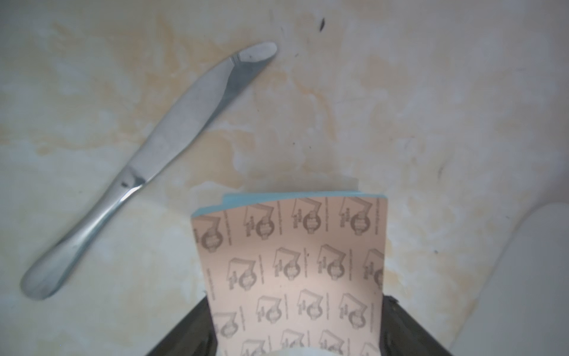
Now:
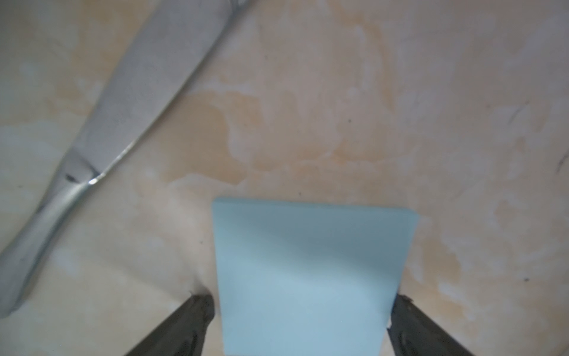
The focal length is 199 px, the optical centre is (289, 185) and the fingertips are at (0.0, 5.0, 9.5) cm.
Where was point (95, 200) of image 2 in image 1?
[136, 202]
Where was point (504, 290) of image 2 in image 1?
[423, 261]
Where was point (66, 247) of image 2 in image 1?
[106, 238]
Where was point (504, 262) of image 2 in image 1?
[419, 239]
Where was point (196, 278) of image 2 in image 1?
[205, 260]
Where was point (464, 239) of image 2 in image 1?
[391, 224]
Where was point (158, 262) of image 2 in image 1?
[177, 248]
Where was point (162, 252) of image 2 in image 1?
[181, 240]
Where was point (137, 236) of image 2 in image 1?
[164, 228]
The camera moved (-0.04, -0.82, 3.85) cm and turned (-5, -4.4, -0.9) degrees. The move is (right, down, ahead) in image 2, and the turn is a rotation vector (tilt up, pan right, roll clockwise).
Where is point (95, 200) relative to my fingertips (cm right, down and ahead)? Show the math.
In image 1: (136, 202)
Lens distortion: small
With the camera's turn undone = (136, 202) rotated by (5, 4.4, 0.9) degrees = (159, 182)
Parallax in x = 159 − 95 = 64 px
Pixels from centre = 159 − 289 = -130 px
Depth = (focal length × move right − pixels from centre × move ahead) ÷ parallax = (199 × (-0.04) − (-130) × 3.85) ÷ 64 = (-7.96 − (-500.5)) ÷ 64 = 492.54 ÷ 64 = 7.7 cm
Right of the camera = (x − centre x) × depth ÷ focal length = (95 − 289) × 7.7 ÷ 199 = -7.5 cm
Down from the camera = (y − centre y) × depth ÷ focal length = (200 − 185) × 7.7 ÷ 199 = 0.6 cm
From the fingertips = (right, down, depth) − fingertips = (-7.5, 0.6, 7.7) − (0.0, 5.0, 9.5) = (-7.5, -4.4, -1.8) cm
Between the fingers? no
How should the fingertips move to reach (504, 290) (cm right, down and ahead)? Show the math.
In image 1: (423, 261)
Lens distortion: small
With the camera's turn undone = (423, 261) rotated by (5, 4.4, 0.9) degrees = (441, 248)
Parallax in x = 441 − 504 = -63 px
Pixels from centre = 441 − 289 = 152 px
Depth = (focal length × move right − pixels from centre × move ahead) ÷ parallax = (199 × (-0.04) − 152 × 3.85) ÷ (-63) = (-7.96 − 585.2) ÷ (-63) = -593.16 ÷ (-63) = 9.4 cm
Right of the camera ≈ 10.3 cm
Down from the camera ≈ 4.7 cm
From the fingertips = (right, down, depth) − fingertips = (10.3, 4.7, 9.4) − (0.0, 5.0, 9.5) = (10.3, -0.3, -0.1) cm
Between the fingers? no
